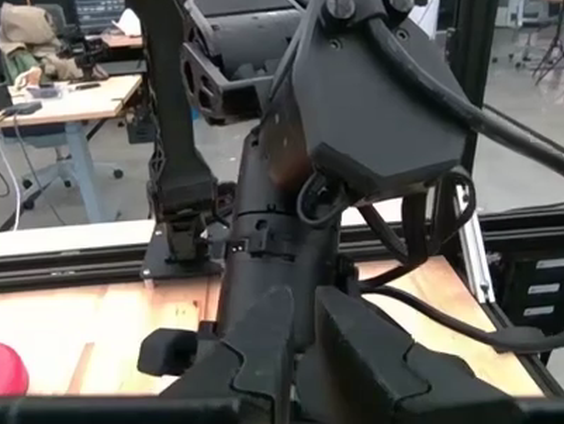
Pixel [131, 92] sits 205 centimeters from the camera.
Between pixel [507, 69] and pixel [152, 238], the one lying at greater depth is pixel [507, 69].
Pixel [165, 137] is at a depth of 52 centimeters.
Pixel [10, 309] has a depth from the camera of 58 centimeters.
Pixel [3, 190] lies at roughly 293 centimeters from the camera.
Pixel [152, 231] has a depth from the camera of 74 centimeters.
